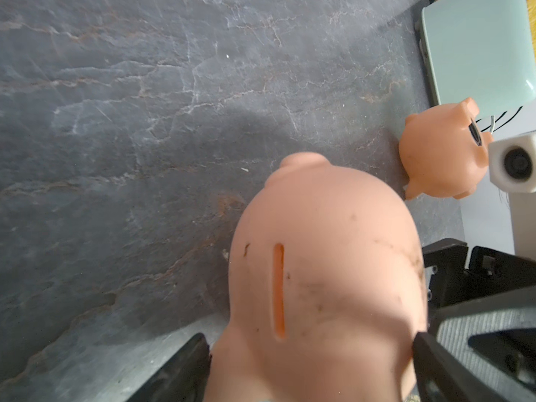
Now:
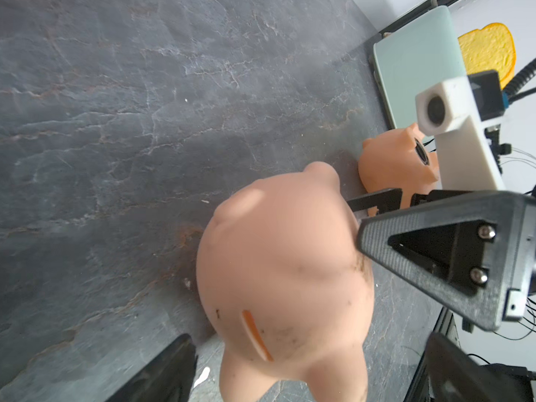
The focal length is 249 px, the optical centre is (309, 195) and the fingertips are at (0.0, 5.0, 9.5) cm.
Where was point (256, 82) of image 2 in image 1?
[299, 42]
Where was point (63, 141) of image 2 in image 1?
[102, 91]
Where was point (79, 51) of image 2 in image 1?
out of view
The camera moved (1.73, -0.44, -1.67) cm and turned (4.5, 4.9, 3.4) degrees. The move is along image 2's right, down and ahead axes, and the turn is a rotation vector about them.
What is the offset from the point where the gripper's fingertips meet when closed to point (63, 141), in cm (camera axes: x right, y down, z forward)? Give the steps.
Match in image 1: (102, 91)
Lens distortion: small, but non-square pixels can throw off triangulation
Depth by eye: about 12.5 cm
Right of the camera = (x - centre x) * depth / focal length = (63 - 309) * 12.5 / 249 = -12.3 cm
Down from the camera = (y - centre y) * depth / focal length = (141 - 195) * 12.5 / 249 = -2.7 cm
Offset = (right, down, depth) - fingertips = (-12.3, -2.7, 12.5) - (0.0, 5.0, 9.5) = (-12.3, -7.7, 3.0) cm
Between the fingers? no
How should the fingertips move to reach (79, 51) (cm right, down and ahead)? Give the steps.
Match in image 1: out of view, so can't triangulate
Depth by eye: about 13.8 cm
Right of the camera: about -12.8 cm
Down from the camera: about -7.5 cm
Offset = (right, down, depth) - fingertips = (-12.8, -7.5, 13.8) - (0.0, 5.0, 9.5) = (-12.8, -12.5, 4.3) cm
Between the fingers? no
